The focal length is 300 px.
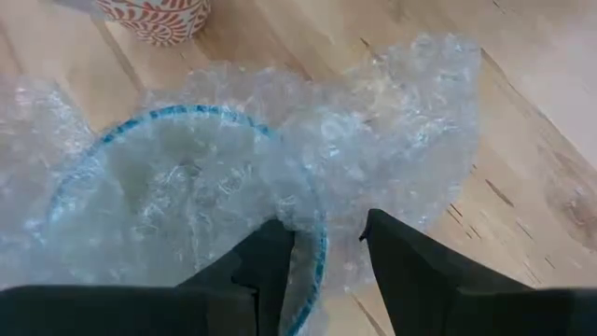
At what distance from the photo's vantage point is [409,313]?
2.93 inches

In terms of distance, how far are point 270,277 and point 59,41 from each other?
0.849 ft

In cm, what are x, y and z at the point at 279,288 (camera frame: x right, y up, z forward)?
(-0.5, -3.1, 7.8)

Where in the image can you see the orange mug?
(155, 14)

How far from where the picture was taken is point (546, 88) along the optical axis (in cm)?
19.2

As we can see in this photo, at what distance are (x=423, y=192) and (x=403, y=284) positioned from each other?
11.1 centimetres

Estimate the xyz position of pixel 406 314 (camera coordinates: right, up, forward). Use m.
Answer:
(0.027, -0.037, 0.076)

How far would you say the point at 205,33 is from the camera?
214 mm

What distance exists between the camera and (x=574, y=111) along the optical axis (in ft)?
0.614

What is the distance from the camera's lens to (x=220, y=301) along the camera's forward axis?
1.48 inches

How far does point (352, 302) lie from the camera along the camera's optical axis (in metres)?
0.167

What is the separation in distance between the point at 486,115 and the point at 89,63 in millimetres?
275

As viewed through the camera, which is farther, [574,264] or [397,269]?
[574,264]

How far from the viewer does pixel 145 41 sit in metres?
0.219

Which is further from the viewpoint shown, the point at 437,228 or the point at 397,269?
the point at 437,228

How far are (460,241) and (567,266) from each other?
0.059m

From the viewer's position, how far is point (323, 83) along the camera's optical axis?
198 mm
